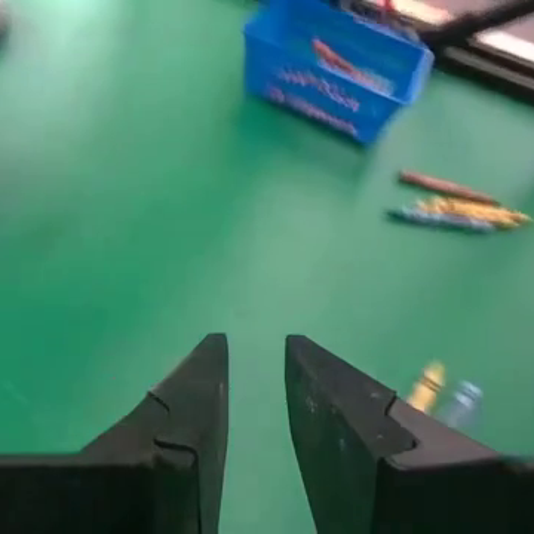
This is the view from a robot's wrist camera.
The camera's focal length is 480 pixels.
Relative to the end effector, the yellow crayon at <433, 371> falls on the right.
